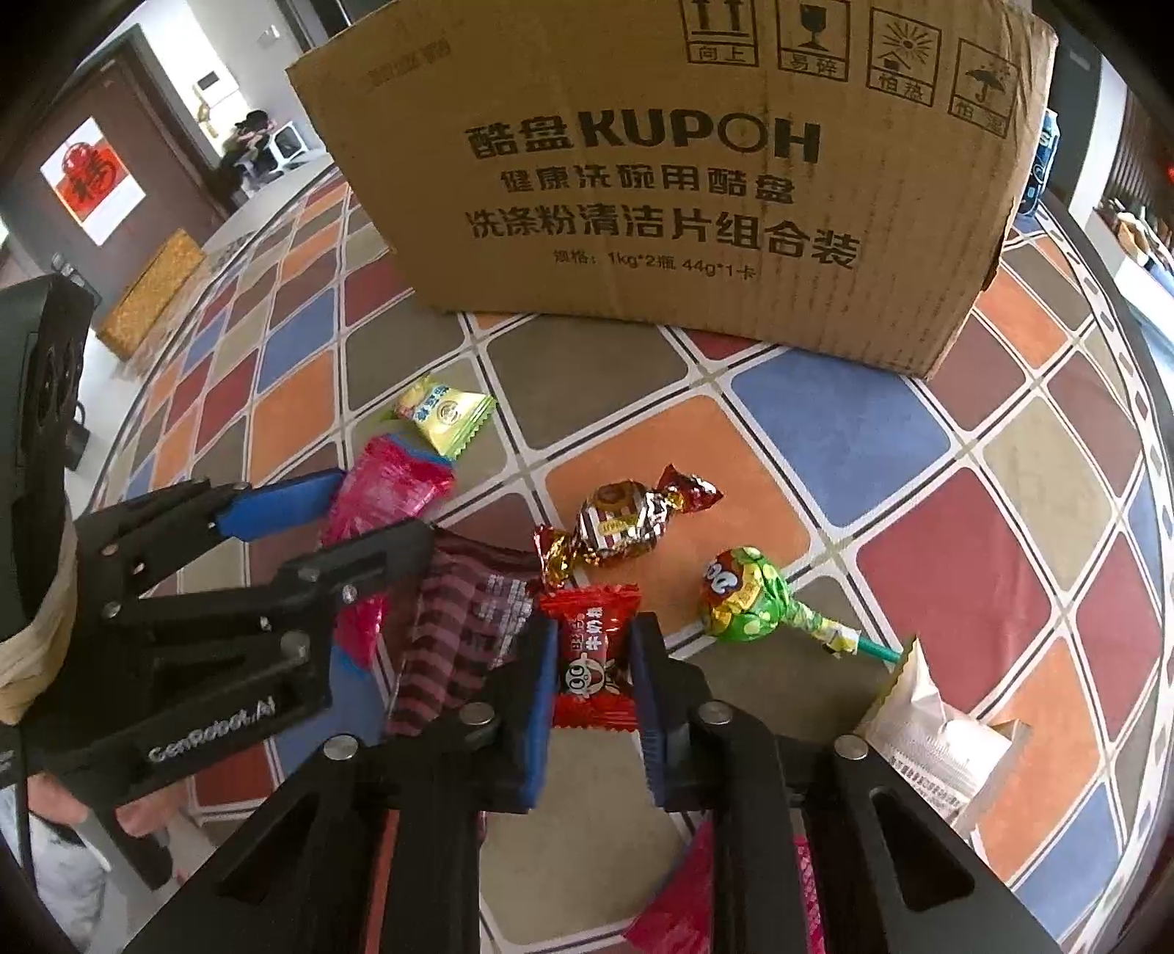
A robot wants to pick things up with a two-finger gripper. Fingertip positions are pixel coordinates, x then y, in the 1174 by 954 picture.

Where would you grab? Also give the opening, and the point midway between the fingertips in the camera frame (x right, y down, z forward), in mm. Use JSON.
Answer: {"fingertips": [[610, 468], [657, 591]], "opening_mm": 43, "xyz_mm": [12, 6, 137]}

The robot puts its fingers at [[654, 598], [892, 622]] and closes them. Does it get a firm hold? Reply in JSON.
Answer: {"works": true}

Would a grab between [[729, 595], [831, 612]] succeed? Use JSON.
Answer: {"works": false, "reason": "too_narrow"}

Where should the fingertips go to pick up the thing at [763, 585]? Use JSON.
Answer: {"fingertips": [[739, 682], [770, 534]]}

